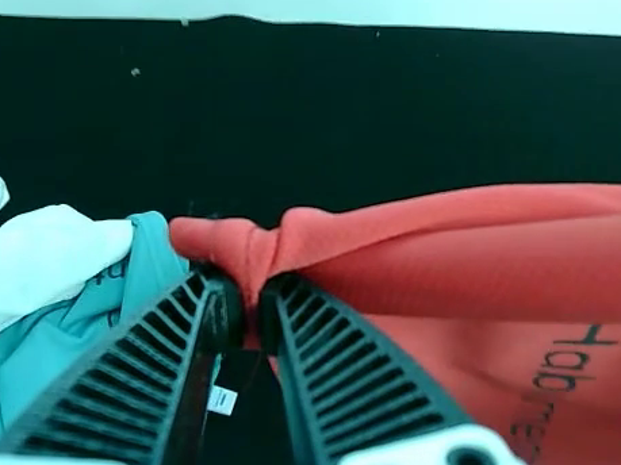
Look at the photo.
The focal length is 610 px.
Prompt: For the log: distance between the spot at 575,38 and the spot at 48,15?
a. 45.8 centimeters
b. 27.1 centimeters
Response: a.

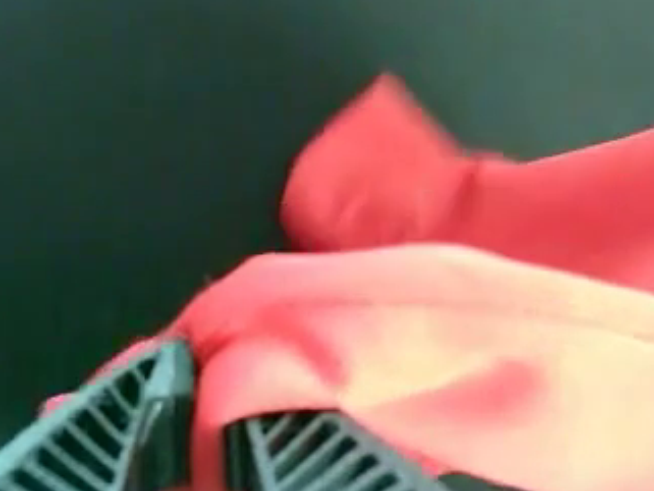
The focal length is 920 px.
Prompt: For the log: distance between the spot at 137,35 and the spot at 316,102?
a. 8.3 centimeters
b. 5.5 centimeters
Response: a.

